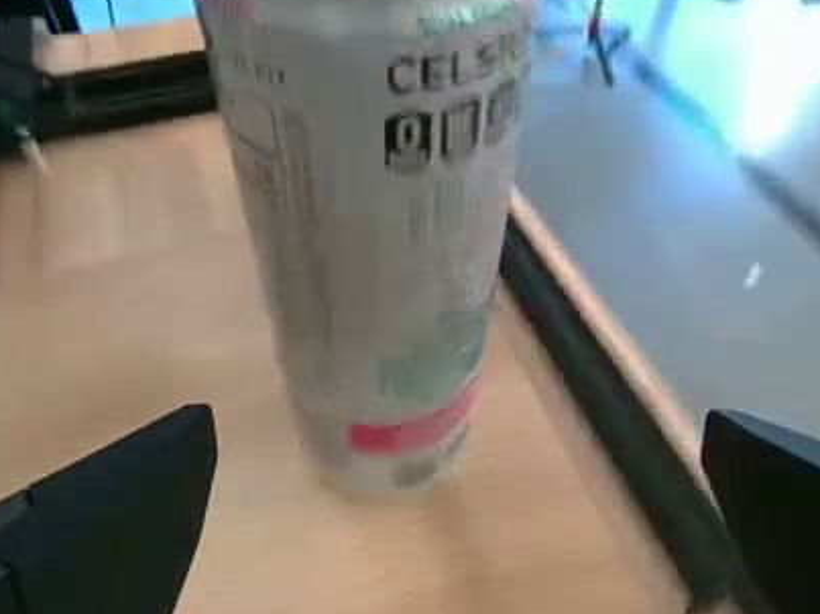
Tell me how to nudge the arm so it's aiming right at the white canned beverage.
left 0.7 in and up 2.3 in
